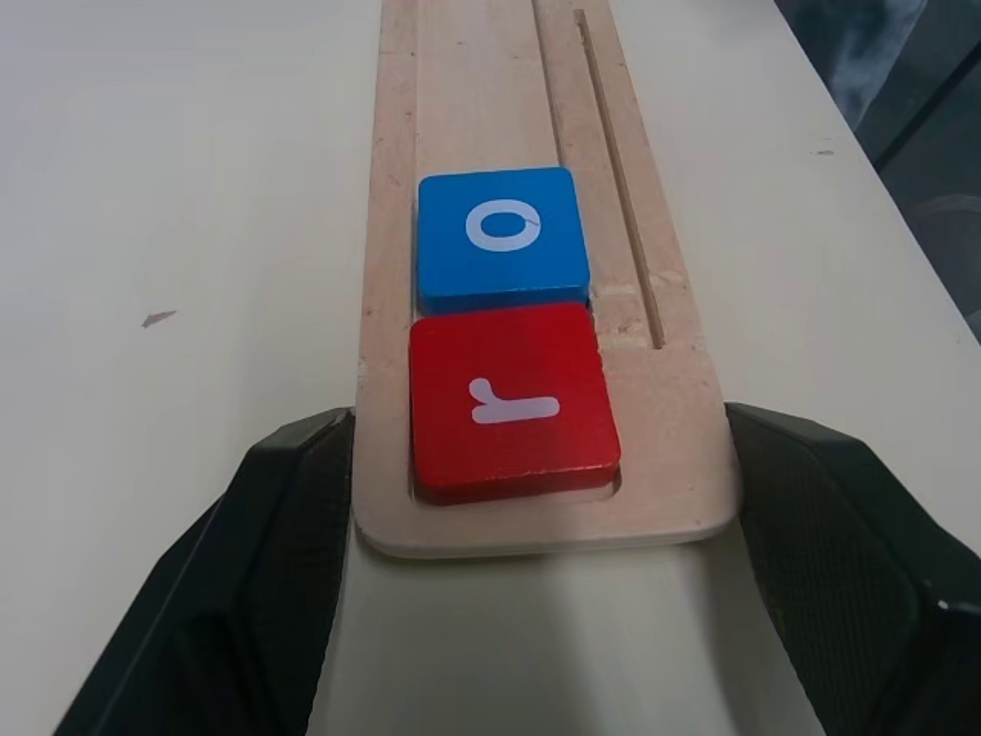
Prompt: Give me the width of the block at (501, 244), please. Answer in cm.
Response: ~3.1 cm

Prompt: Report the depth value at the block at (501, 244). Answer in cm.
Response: ~11.2 cm

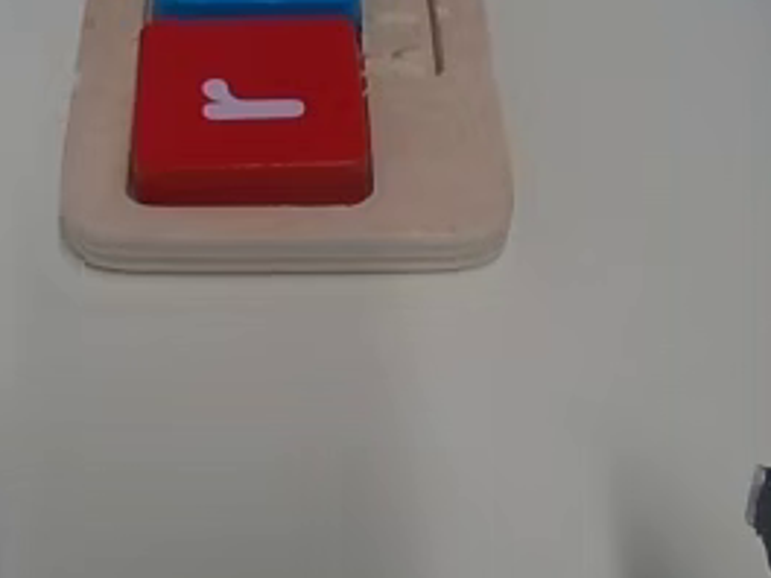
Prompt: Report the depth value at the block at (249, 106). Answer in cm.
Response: ~15.5 cm

